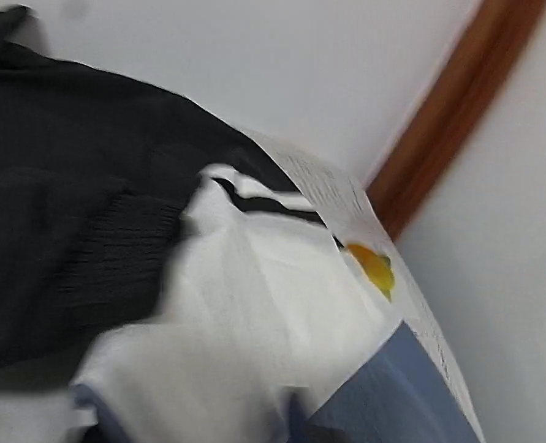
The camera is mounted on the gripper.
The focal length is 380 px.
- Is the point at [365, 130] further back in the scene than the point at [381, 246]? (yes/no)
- yes
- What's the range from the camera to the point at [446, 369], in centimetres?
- ~24.7 centimeters
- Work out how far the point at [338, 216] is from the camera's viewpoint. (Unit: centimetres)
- ~34.2 centimeters
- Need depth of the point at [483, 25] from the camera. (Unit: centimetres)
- ~35.5 centimeters
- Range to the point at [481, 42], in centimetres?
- ~35.9 centimeters
